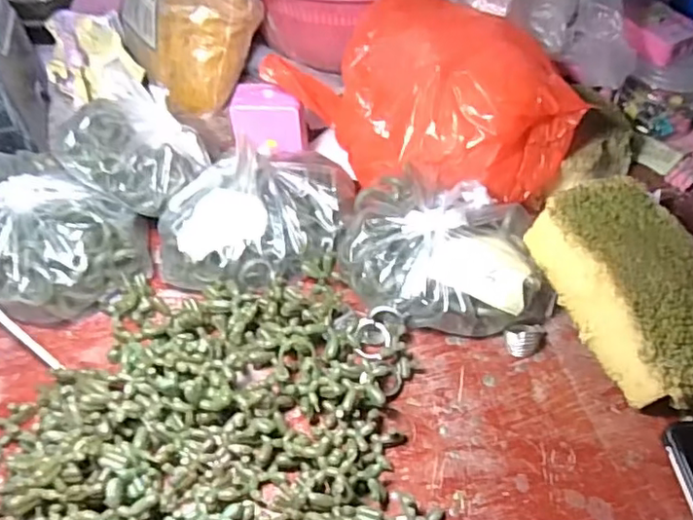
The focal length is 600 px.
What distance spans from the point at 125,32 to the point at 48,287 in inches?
11.40

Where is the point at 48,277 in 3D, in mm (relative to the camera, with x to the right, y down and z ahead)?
(-176, 13, 368)

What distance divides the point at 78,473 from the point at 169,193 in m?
0.19

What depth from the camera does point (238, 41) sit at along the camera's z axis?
0.55m

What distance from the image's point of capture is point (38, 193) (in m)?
0.40

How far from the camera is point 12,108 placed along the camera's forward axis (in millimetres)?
473

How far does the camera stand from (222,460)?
0.32 metres

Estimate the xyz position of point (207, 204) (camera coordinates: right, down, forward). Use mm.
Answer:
(-87, -33, 396)

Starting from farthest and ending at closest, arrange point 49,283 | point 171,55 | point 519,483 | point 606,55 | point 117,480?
1. point 171,55
2. point 606,55
3. point 49,283
4. point 519,483
5. point 117,480

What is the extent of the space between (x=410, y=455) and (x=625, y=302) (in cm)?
14.7

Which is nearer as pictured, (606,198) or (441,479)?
(441,479)

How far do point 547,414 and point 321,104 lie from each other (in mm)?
259

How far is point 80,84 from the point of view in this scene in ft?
1.81

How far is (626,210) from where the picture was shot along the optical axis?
371 mm

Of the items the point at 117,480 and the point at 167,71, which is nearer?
the point at 117,480

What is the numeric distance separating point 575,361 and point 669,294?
0.07 meters

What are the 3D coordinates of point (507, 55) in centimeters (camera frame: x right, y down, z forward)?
(11.1, -13.6, 42.6)

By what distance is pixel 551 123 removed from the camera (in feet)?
1.42

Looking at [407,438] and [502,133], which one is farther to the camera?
[502,133]

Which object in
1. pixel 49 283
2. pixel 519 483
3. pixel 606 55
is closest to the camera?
pixel 519 483

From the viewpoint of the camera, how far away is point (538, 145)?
1.425 feet

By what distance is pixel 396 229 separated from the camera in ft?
1.26
